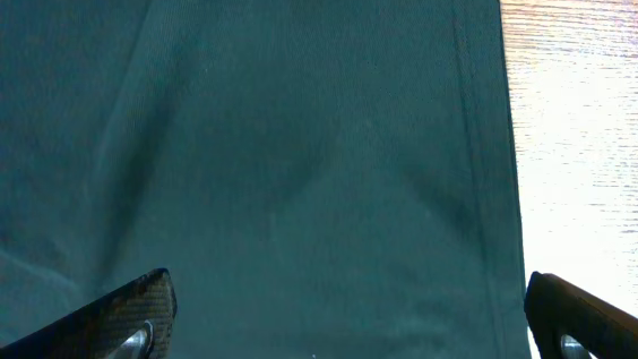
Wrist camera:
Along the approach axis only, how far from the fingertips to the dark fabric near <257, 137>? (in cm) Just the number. 10.4
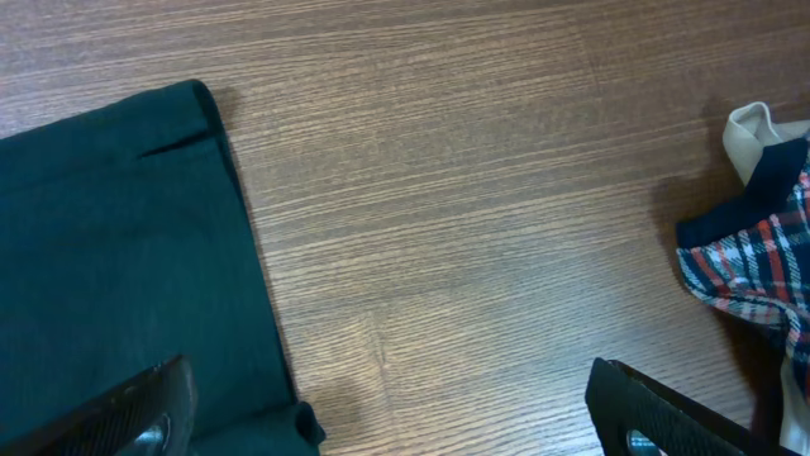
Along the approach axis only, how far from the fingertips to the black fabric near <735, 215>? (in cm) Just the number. 13.5
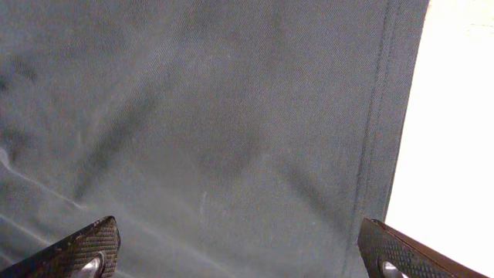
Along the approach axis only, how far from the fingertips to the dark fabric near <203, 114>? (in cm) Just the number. 9.3
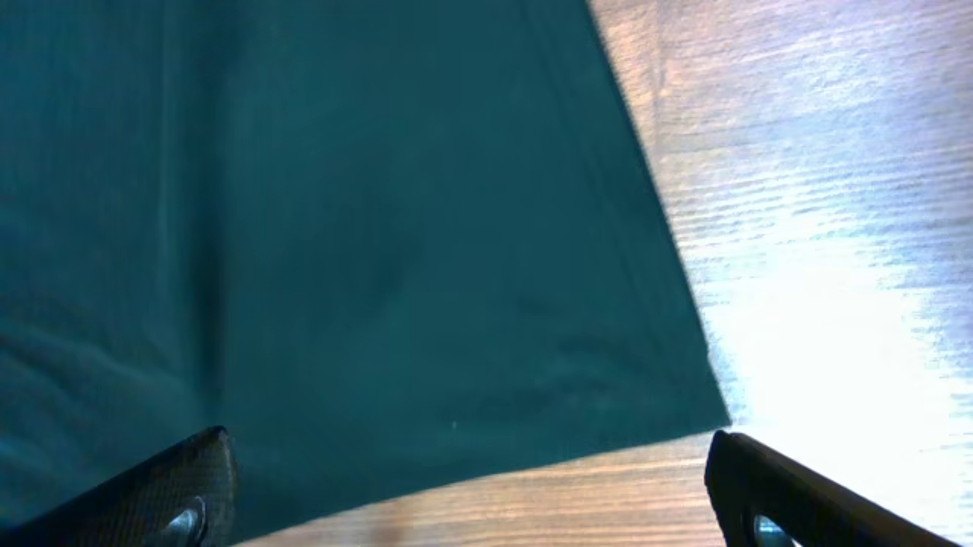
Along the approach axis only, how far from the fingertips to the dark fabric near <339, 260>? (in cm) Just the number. 14.2
